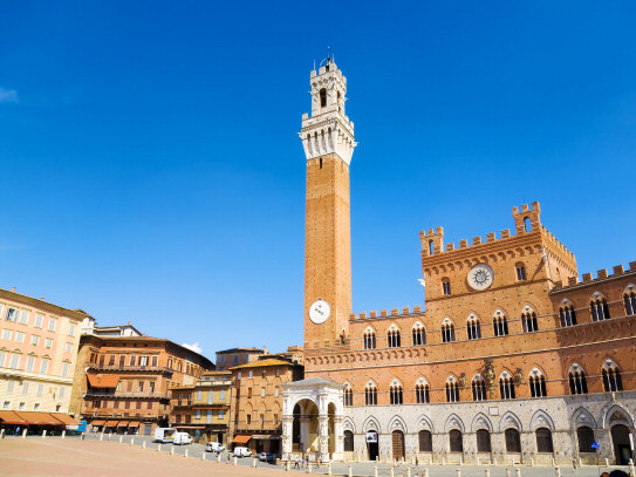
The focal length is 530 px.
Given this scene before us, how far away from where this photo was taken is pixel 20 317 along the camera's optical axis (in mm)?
54977

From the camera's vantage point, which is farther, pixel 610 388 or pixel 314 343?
pixel 314 343

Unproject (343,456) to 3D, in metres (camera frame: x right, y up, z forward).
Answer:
(2.42, -20.35, 49.40)

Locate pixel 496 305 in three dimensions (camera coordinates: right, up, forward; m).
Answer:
(16.01, -5.99, 47.20)

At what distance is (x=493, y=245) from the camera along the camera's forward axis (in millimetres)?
48850

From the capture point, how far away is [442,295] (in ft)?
166

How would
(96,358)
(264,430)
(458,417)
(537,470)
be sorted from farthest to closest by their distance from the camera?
1. (96,358)
2. (264,430)
3. (458,417)
4. (537,470)

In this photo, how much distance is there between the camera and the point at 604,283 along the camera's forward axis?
41462 millimetres

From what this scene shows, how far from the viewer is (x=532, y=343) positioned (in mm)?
44219

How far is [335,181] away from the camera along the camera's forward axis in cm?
6209

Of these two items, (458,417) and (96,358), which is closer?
(458,417)

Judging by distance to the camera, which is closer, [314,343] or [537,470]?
[537,470]

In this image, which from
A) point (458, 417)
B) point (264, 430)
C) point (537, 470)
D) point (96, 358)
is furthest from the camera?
point (96, 358)

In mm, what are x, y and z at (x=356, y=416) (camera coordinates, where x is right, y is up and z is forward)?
(3738, -17146, 50902)

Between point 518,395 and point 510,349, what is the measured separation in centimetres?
381

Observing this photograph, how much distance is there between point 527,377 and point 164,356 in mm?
44153

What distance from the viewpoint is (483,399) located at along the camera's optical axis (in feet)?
149

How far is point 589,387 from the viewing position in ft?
132

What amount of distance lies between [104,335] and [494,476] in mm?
55236

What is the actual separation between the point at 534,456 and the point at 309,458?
19546 mm

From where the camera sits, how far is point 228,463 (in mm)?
43385

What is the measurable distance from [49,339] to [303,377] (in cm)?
2800

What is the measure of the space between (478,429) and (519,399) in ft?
14.7
